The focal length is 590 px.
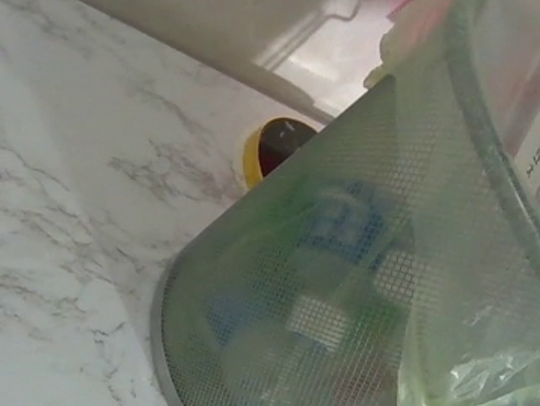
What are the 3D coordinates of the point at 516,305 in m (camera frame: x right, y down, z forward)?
(0.092, 0.039, 0.228)

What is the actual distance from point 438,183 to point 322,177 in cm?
8.3

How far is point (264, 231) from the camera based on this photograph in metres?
0.351

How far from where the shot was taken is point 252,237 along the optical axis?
35.9 centimetres

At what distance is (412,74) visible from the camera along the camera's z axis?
0.278 m

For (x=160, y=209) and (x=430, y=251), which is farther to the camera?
(x=160, y=209)

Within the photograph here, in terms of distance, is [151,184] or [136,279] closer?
[136,279]

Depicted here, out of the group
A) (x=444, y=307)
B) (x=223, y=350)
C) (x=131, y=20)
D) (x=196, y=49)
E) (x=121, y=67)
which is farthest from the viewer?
(x=196, y=49)

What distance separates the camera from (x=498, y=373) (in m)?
0.236

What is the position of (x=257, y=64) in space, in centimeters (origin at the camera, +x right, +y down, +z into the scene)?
(-1.6, -15.4, 67.8)

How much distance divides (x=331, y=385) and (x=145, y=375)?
0.499 feet

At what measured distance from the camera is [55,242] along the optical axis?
1.338 feet

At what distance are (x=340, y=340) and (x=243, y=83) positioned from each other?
433 mm

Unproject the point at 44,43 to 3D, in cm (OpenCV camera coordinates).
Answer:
(-18.9, -13.4, 48.9)

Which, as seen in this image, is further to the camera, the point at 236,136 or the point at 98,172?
the point at 236,136

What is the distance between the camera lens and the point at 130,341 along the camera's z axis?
0.412 meters

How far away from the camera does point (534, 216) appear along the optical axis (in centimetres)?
22.8

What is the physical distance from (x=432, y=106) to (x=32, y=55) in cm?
34.7

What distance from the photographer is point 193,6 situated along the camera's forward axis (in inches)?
23.69

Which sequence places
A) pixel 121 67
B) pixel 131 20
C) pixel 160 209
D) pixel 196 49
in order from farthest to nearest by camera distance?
pixel 196 49 → pixel 131 20 → pixel 121 67 → pixel 160 209

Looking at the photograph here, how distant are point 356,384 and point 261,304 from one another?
0.234 feet

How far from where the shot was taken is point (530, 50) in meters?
0.277

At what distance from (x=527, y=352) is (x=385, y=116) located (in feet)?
0.404
